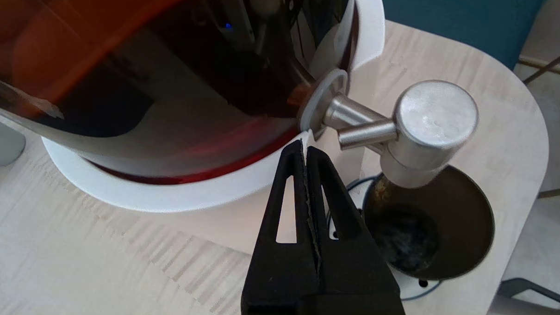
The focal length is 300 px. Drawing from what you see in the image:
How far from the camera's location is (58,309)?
1.208 ft

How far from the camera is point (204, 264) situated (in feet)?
1.179

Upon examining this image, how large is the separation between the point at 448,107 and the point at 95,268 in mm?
442

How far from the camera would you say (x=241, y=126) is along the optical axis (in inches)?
4.65

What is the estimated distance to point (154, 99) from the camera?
9.7cm

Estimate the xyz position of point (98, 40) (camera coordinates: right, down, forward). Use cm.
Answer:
(-4.8, -3.1, 7.9)

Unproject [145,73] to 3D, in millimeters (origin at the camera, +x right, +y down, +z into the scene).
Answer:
(-41, -25, 90)

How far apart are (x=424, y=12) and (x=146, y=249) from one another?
0.871 meters

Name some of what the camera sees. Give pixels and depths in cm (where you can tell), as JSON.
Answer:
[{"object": "tap", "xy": [422, 128], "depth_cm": 9.5}, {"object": "cup", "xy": [458, 230]}]

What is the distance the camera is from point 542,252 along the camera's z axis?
889mm

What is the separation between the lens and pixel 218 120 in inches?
4.39

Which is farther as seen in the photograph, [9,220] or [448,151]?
[9,220]

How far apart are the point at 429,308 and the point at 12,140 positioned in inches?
25.06

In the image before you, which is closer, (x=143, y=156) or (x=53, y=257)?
(x=143, y=156)

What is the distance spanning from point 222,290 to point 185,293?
0.047 metres

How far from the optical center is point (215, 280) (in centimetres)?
34.9

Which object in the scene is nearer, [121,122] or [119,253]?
[121,122]

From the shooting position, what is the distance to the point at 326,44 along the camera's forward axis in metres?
0.125
